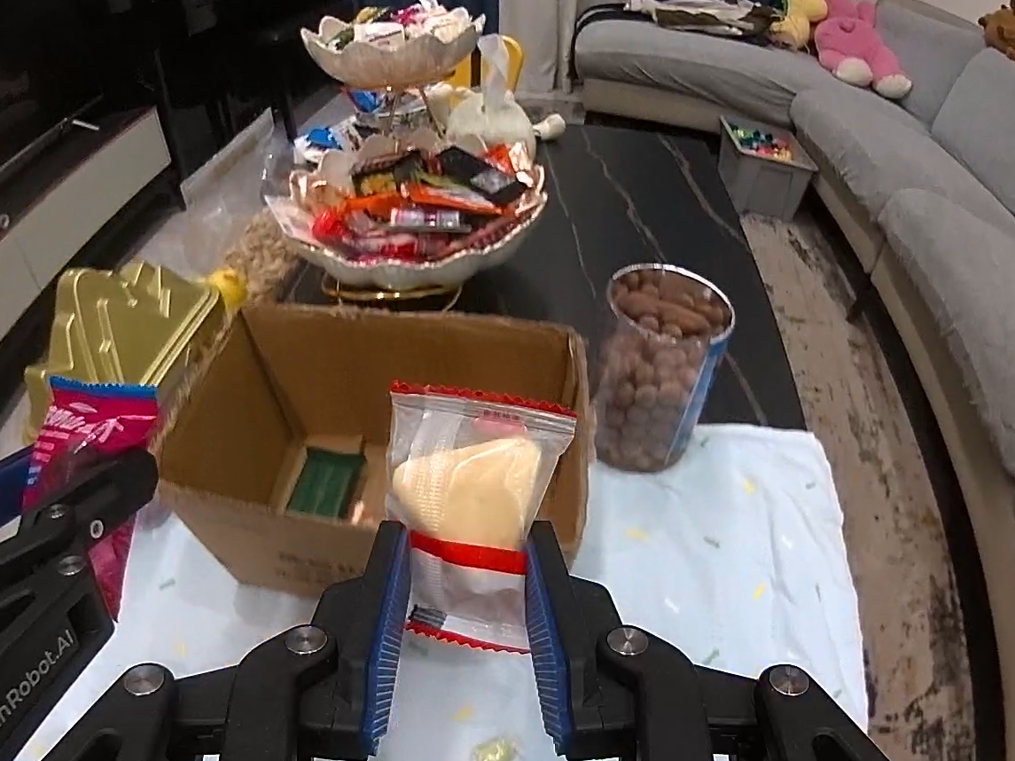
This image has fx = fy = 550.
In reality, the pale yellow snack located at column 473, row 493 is 2.2 cm wide.
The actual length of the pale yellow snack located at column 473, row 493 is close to 3.2 cm.
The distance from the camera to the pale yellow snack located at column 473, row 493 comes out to 11.9 cm.
